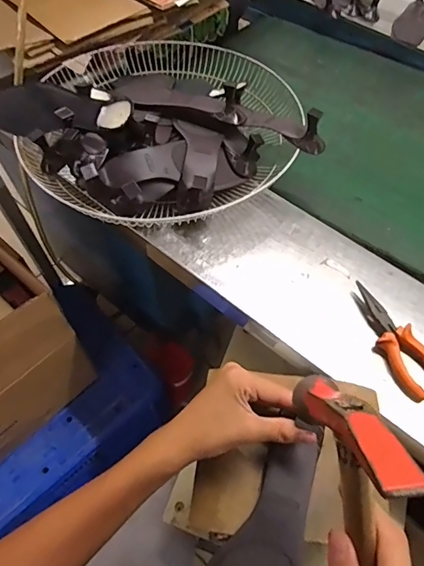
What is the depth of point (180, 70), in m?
0.620
